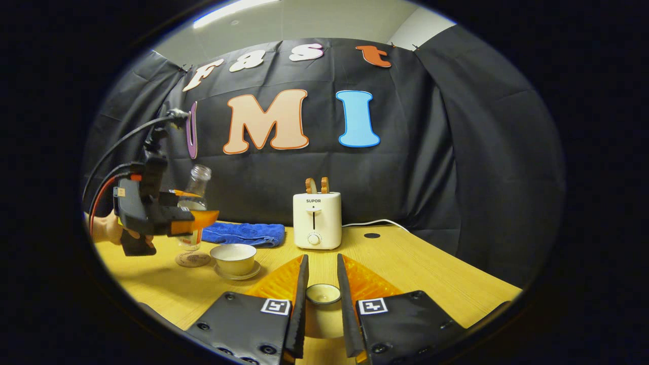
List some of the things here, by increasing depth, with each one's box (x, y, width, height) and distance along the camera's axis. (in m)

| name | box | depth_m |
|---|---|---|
| white toaster | [293, 192, 49, 58] | 0.409 |
| blue towel | [202, 223, 83, 24] | 0.450 |

